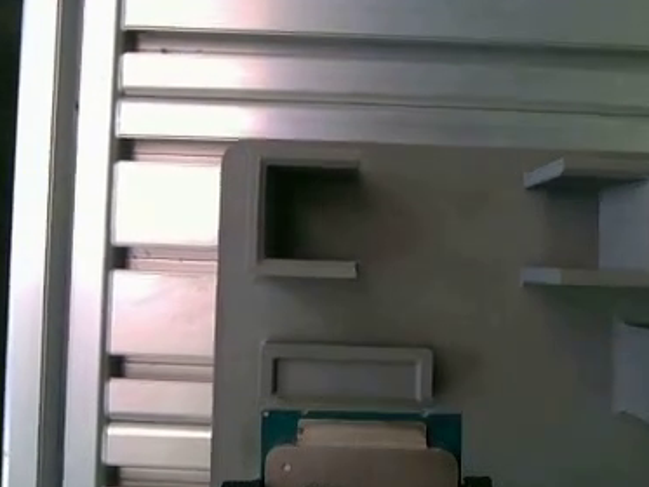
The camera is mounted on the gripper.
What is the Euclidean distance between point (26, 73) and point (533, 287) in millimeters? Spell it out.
one hundred ninety-nine millimetres
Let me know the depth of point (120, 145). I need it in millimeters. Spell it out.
two hundred fifty-four millimetres
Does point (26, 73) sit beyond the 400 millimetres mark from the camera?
no
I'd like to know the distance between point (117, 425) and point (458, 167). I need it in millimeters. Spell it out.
one hundred fifty-five millimetres
